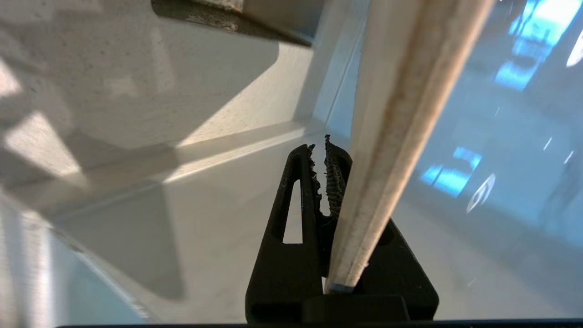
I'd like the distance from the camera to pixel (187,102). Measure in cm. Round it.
34 cm, roughly.
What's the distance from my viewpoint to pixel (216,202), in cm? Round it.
36 cm or so.
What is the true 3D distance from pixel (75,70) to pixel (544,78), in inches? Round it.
About 25 in, straight-line.
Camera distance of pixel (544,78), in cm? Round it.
48 cm, roughly.
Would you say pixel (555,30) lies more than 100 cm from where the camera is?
no
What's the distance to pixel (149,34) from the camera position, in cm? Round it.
That's 26 cm.
